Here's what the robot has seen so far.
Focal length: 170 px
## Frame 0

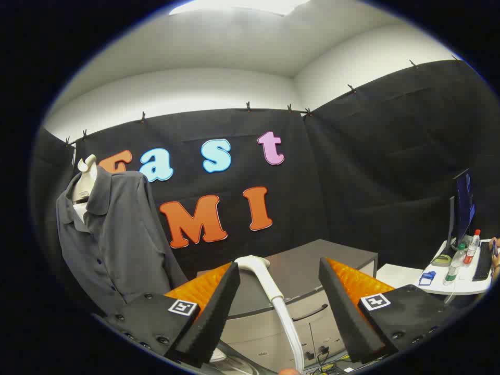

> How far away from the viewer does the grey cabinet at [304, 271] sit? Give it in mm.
The camera depth at the grey cabinet at [304, 271] is 392 millimetres.
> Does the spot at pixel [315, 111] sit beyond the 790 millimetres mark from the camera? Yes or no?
yes
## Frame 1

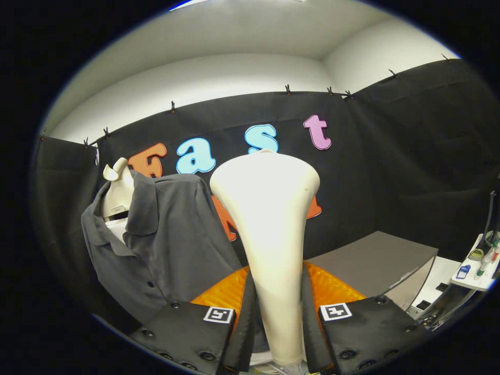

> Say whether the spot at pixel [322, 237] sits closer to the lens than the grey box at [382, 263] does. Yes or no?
no
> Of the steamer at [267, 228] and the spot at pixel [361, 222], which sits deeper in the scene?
As for the steamer at [267, 228] and the spot at pixel [361, 222], the farther away is the spot at pixel [361, 222].
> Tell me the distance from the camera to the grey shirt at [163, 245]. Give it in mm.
The grey shirt at [163, 245] lies at roughly 304 millimetres from the camera.
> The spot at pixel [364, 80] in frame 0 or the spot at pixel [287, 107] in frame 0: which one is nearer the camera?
In the depth comparison of the spot at pixel [364, 80] in frame 0 and the spot at pixel [287, 107] in frame 0, the closer one is the spot at pixel [364, 80] in frame 0.
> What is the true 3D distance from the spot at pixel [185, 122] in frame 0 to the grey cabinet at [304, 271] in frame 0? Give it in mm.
Going straight from the spot at pixel [185, 122] in frame 0 to the grey cabinet at [304, 271] in frame 0 covers 1234 millimetres.
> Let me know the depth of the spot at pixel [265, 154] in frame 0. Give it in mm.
From where the picture was taken, the spot at pixel [265, 154] in frame 0 is about 1238 millimetres away.
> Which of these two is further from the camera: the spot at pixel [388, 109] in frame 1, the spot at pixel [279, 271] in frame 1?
Of the two, the spot at pixel [388, 109] in frame 1 and the spot at pixel [279, 271] in frame 1, the farther is the spot at pixel [388, 109] in frame 1.
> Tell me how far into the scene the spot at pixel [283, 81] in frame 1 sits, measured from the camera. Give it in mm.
The estimated depth of the spot at pixel [283, 81] in frame 1 from the camera is 1110 millimetres.
